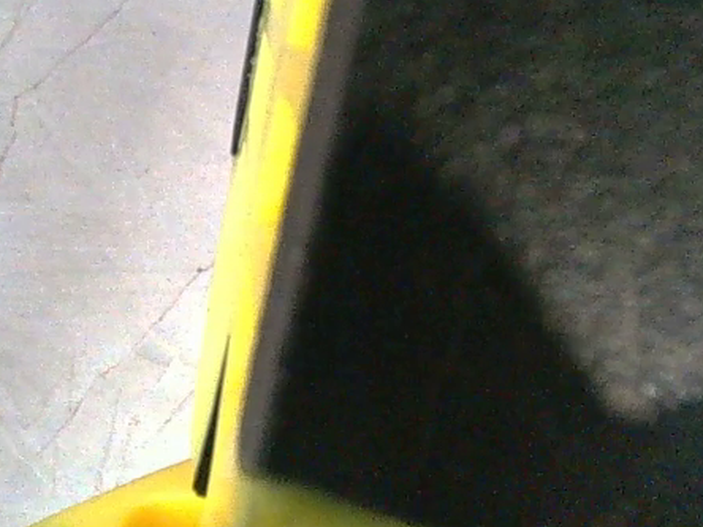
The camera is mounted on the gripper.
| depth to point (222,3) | 218 mm |
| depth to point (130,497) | 73 mm |
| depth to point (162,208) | 203 mm |
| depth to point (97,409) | 190 mm |
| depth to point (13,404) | 187 mm |
